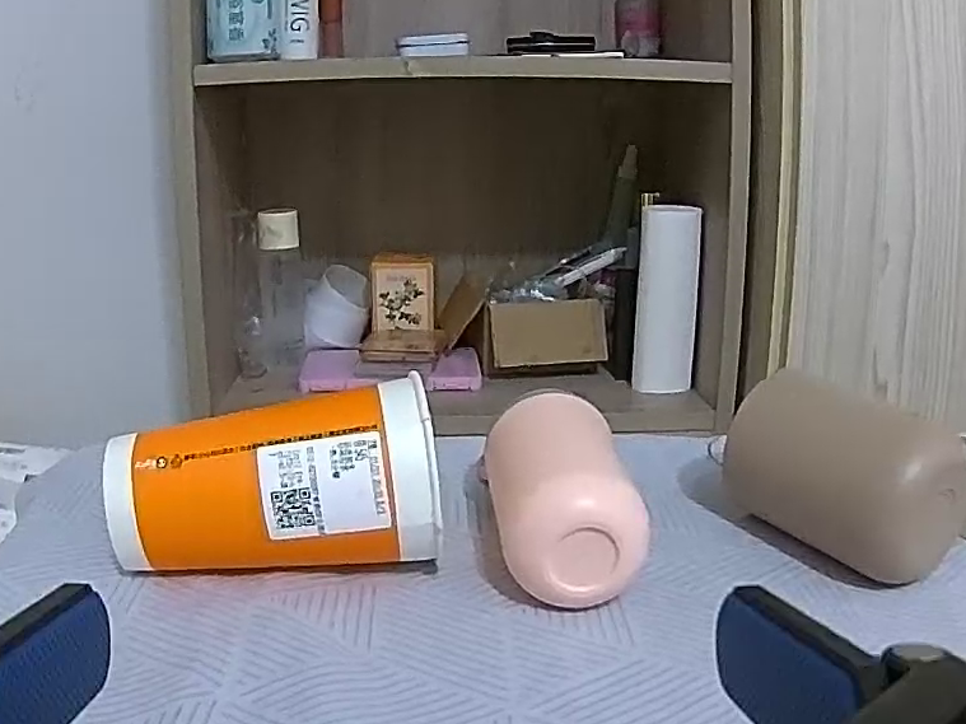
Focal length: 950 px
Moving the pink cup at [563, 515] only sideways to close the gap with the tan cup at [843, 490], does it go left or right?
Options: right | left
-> right
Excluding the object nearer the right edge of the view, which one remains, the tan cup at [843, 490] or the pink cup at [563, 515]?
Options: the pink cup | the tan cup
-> the pink cup
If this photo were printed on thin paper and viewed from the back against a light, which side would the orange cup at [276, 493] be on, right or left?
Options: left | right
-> right
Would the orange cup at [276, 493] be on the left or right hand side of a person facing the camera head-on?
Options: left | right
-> right
